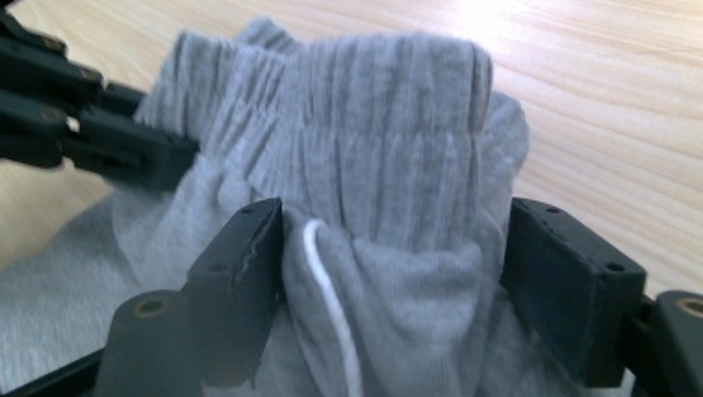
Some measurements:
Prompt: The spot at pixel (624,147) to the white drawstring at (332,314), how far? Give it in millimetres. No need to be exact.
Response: I'd say 141 millimetres.

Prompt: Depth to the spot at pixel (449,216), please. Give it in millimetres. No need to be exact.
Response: Around 86 millimetres.

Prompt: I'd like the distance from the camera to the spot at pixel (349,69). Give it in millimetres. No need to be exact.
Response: Maybe 91 millimetres.

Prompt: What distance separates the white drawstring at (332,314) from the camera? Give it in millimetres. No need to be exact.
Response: I'd estimate 85 millimetres.

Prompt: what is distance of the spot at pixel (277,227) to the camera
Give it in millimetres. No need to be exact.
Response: 94 millimetres.

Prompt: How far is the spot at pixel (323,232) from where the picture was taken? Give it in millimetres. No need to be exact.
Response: I'd say 94 millimetres.

